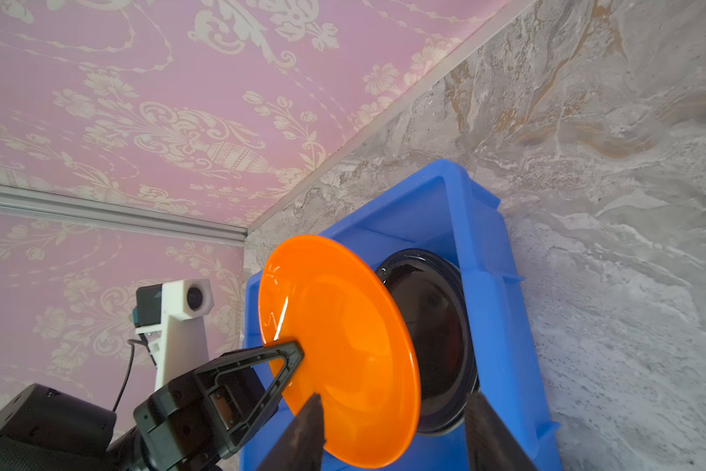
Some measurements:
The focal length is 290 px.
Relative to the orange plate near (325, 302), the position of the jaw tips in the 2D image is lower.
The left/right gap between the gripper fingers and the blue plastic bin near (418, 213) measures 2.2 cm right.
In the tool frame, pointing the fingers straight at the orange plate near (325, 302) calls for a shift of 4.9 cm left and 4.3 cm down.
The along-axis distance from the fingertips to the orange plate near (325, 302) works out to 11.0 cm.
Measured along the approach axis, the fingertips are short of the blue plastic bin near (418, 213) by 17.3 cm.
